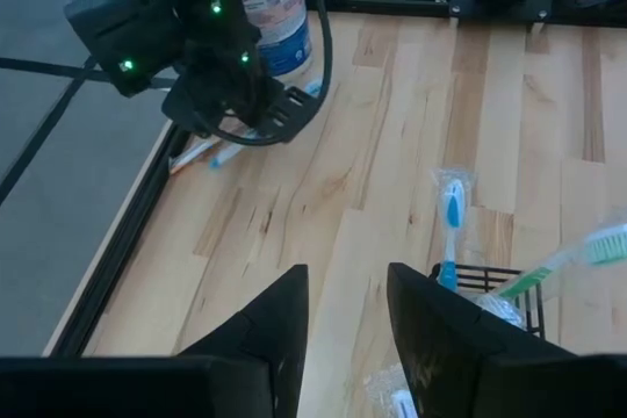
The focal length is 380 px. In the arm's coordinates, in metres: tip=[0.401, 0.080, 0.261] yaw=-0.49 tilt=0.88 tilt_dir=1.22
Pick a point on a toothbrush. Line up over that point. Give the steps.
Toothbrush: pixel (452, 199)
Going straight down, the gripper lands at: (377, 378)
Error right in the image ≈ 0.055 m
Error up in the image ≈ 0.079 m
Image right, in the arm's axes = (cos(yaw), sin(yaw)) = (cos(-0.49), sin(-0.49)) = (0.882, -0.471)
Image up, in the arm's axes = (-sin(yaw), cos(yaw)) = (0.471, 0.882)
Move = error right · image right + error up · image up = 0.055 · (0.882, -0.471) + 0.079 · (0.471, 0.882) = (0.086, 0.044) m
New position = tip + move = (0.401, 0.080) + (0.086, 0.044) = (0.487, 0.124) m
Distance to move = √(0.086² + 0.044²) = 0.097 m
Already lined up (within 0.02 m)? 0.097 ≥ 0.02, so no
